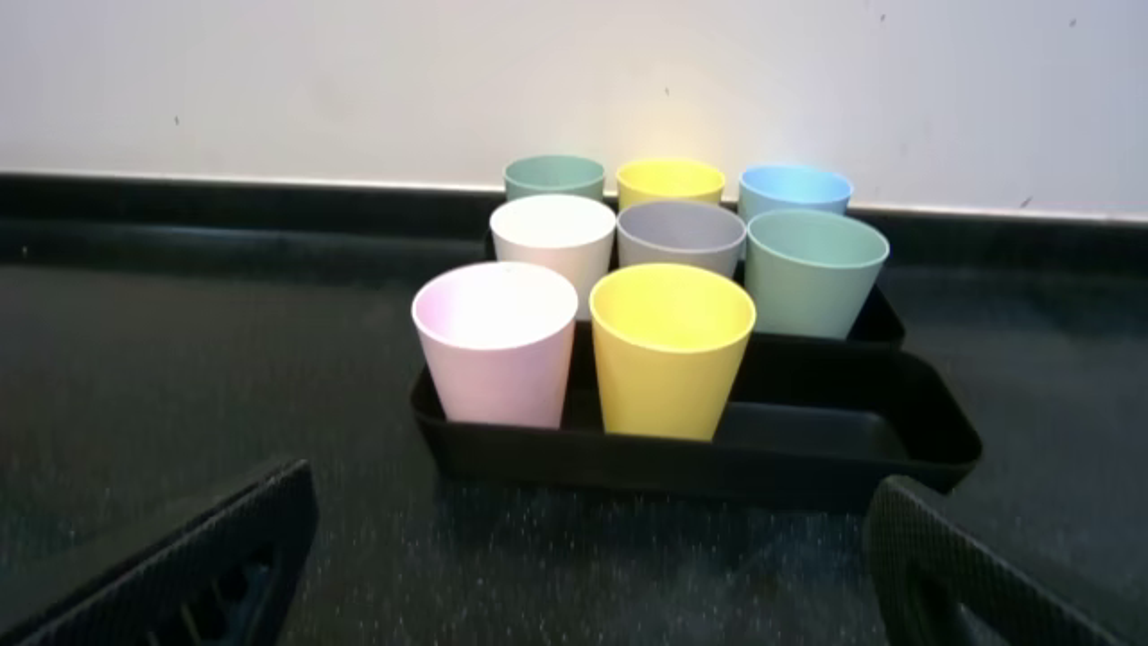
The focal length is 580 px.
The true width of the pink cup located at 492,311 is 74 millimetres.
From the lens, the pink cup located at 492,311 is about 334 millimetres away.
The estimated distance from the black tray located at 843,419 to the yellow cup located at 671,311 is 130 millimetres.
